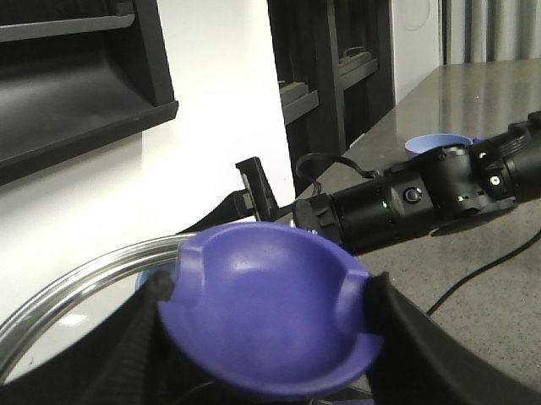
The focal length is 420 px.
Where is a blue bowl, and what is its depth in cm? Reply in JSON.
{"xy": [264, 308], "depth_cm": 11.4}
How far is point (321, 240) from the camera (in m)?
0.132
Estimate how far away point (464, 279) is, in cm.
63.2
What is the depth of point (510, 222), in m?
0.756
